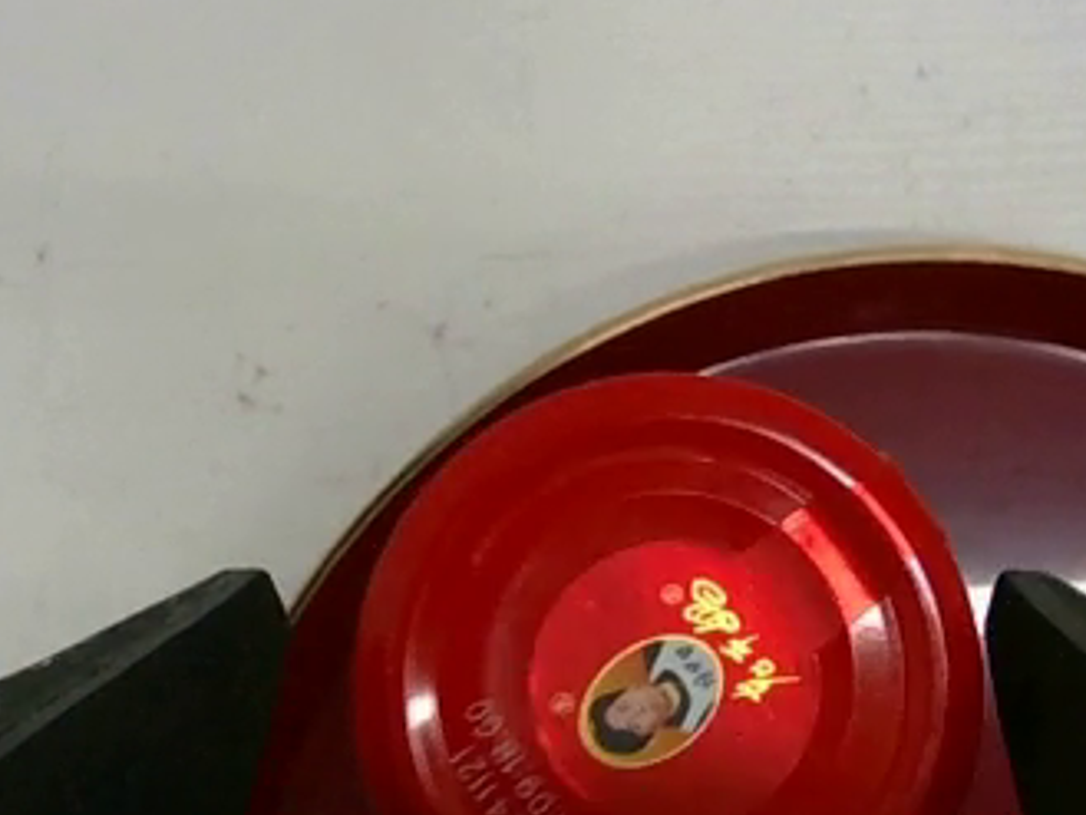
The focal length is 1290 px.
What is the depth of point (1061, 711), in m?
0.124
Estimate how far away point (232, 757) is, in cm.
13.8
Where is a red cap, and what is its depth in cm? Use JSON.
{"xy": [675, 687], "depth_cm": 13.3}
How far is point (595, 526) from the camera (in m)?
0.137
